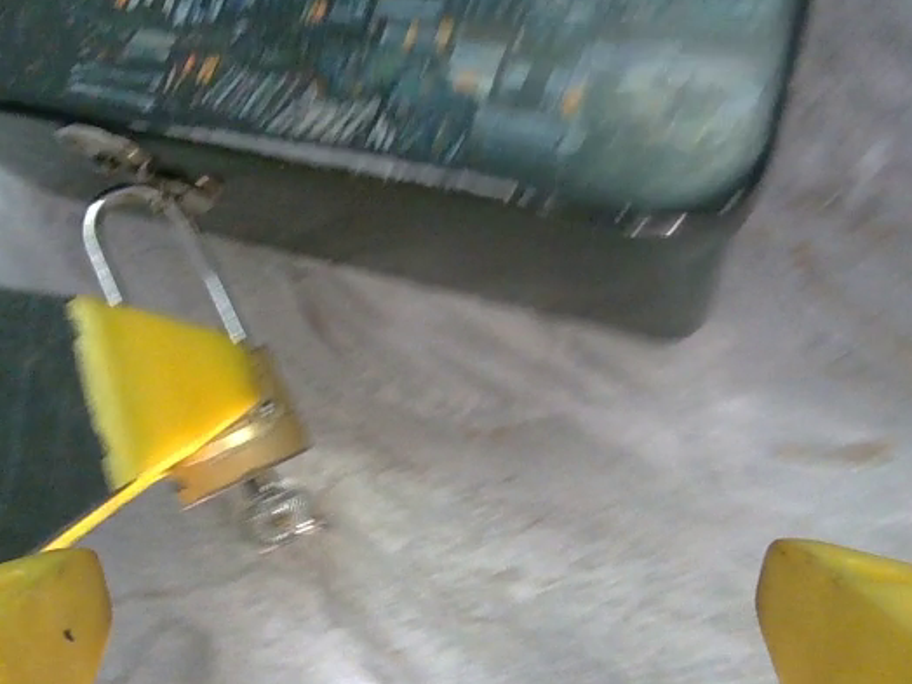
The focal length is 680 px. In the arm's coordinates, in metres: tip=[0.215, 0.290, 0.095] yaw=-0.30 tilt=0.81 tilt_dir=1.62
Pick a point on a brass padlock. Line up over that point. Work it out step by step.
Brass padlock: at (237, 451)
Spot straight below the gripper: (547, 558)
Error right in the image ≈ -0.055 m
Error up in the image ≈ 0.024 m
Image right, in the arm's axes = (cos(yaw), sin(yaw)) = (cos(-0.30), sin(-0.30)) = (0.955, -0.296)
Image up, in the arm's axes = (-sin(yaw), cos(yaw)) = (0.296, 0.955)
Move = error right × image right + error up × image up = -0.055 × (0.955, -0.296) + 0.024 × (0.296, 0.955) = (-0.045, 0.039) m
Goal = tip + move = (0.215, 0.290) + (-0.045, 0.039) = (0.170, 0.329) m
Distance to move = √((-0.045)² + 0.039²) = 0.060 m
Already lined up (within 0.02 m)? 0.060 ≥ 0.02, so no
